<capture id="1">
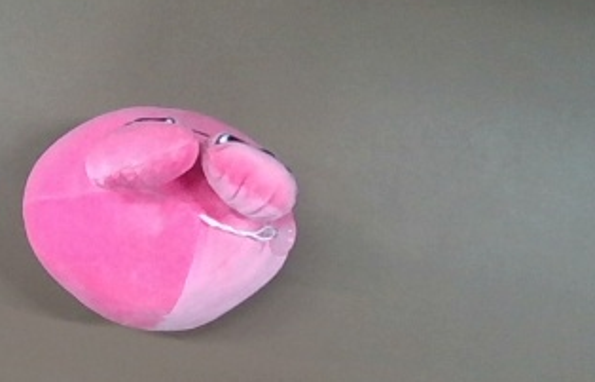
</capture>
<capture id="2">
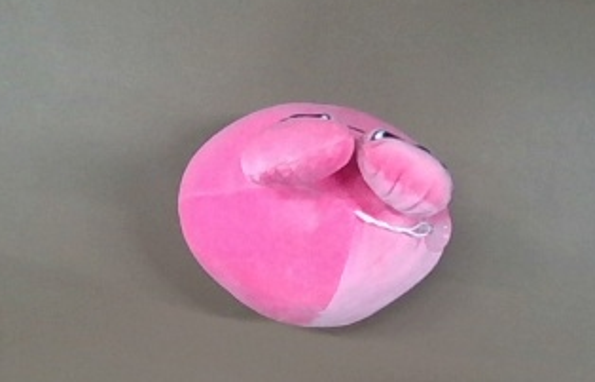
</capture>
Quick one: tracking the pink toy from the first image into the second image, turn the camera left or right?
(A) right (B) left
A
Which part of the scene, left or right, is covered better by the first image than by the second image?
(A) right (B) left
A
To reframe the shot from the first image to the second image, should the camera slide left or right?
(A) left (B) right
A
